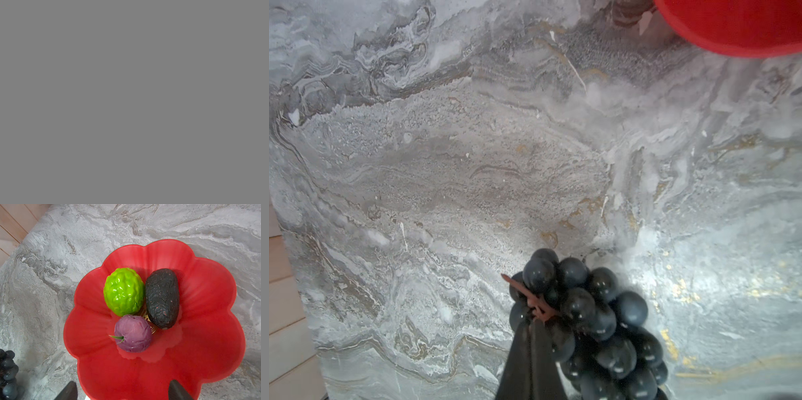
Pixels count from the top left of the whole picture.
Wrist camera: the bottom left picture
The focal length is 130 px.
fingertips to the fruit bowl at 209,309: right 12 centimetres; up 0 centimetres; forward 11 centimetres
the bumpy lime-green ball at 123,291 forward separation from the jaw tips along the gripper's axis: 13 centimetres
sideways and up-down TCP shift to the bumpy lime-green ball at 123,291: right 1 centimetre; up 2 centimetres
